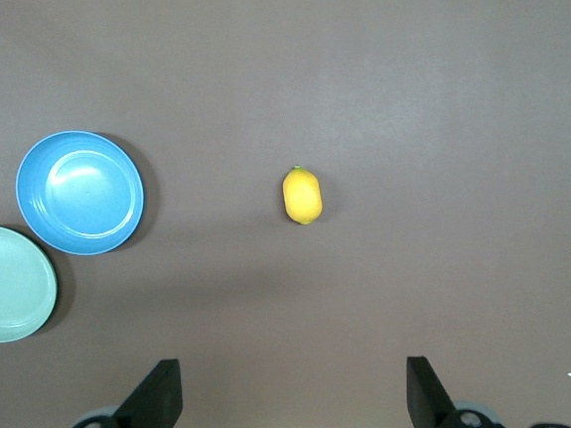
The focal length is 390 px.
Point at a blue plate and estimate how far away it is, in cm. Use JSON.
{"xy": [80, 192], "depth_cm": 62.0}
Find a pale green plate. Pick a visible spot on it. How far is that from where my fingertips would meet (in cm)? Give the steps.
Where the fingertips would meet: pixel (294, 362), depth ≈ 16.4 cm
Pale green plate: pixel (20, 284), depth ≈ 64.2 cm
Ahead = object depth − fingertip depth = 64.2 − 16.4 = 47.8 cm
Right of the fingertips ≈ -49.5 cm
Down from the fingertips ≈ 4.4 cm
Straight-line distance = √(ahead² + right² + down²) = √(47.8² + (-49.5)² + 4.4²) = 69.0 cm
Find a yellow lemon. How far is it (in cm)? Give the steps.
Position in the image: (303, 196)
Opposite edges: (297, 165), (307, 224)
Size in pixels = √((307 − 297)² + (224 − 165)²) = 60 px
Real size ≈ 9.3 cm
Distance from the camera = focal length × real size ÷ size in pixels = 390 × 9.3 ÷ 60 = 60.5 cm
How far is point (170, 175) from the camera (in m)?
0.628
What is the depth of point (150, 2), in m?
0.585
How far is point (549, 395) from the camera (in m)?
0.707
